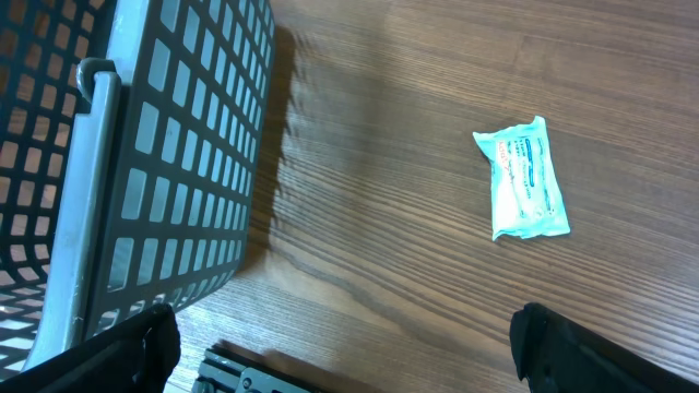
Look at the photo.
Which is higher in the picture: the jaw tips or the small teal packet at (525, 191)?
The small teal packet at (525, 191).
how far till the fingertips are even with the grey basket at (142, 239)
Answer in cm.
9.5 cm.
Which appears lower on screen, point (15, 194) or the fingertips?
The fingertips.
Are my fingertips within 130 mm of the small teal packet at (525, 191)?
No.
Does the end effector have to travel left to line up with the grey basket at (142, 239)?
Yes.
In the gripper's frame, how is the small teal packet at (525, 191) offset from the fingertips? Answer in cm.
Right 17.8 cm; down 8.0 cm; forward 25.3 cm.
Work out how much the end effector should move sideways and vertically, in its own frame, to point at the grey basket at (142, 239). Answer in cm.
Left 11.5 cm; down 3.6 cm.
